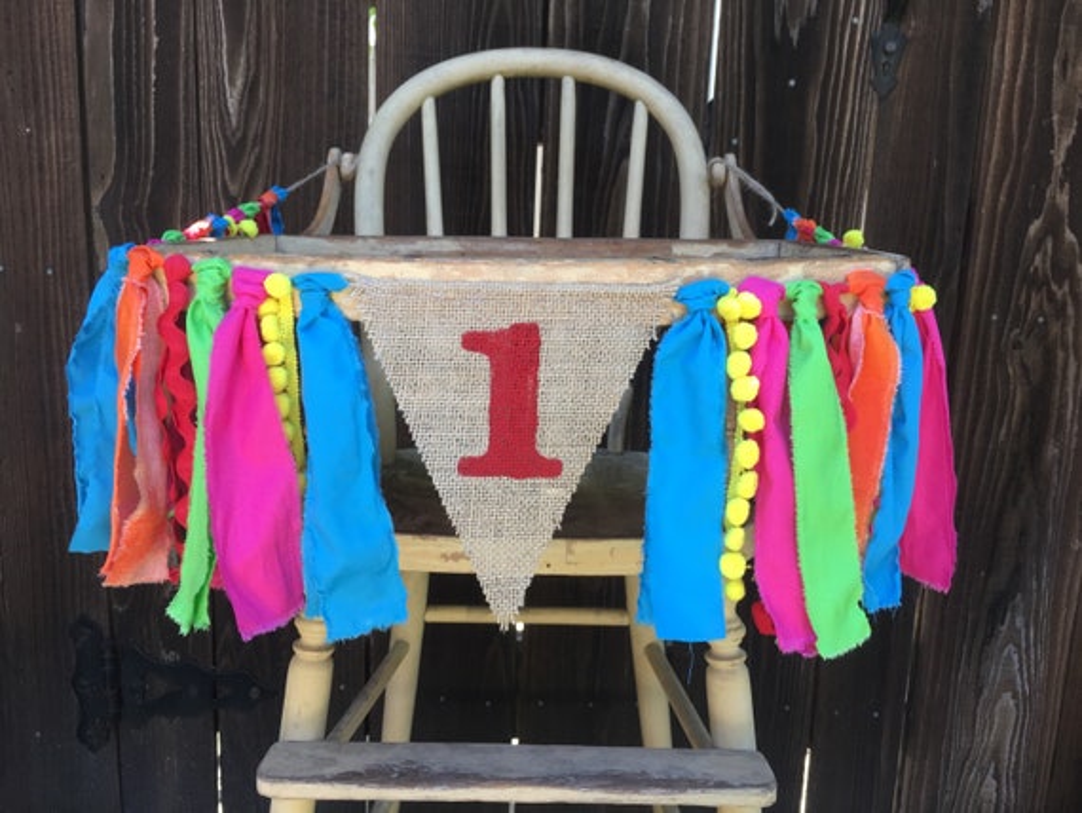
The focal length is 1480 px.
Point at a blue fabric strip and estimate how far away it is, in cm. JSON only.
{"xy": [344, 475], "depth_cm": 89.0}
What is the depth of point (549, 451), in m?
0.90
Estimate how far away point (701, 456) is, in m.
0.90
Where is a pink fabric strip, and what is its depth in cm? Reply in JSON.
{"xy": [775, 479], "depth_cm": 90.5}
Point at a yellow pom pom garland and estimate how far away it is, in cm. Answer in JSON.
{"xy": [745, 447], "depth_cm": 90.1}
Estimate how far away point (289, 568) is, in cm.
91.3
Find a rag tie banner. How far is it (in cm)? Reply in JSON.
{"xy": [507, 435], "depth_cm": 89.6}
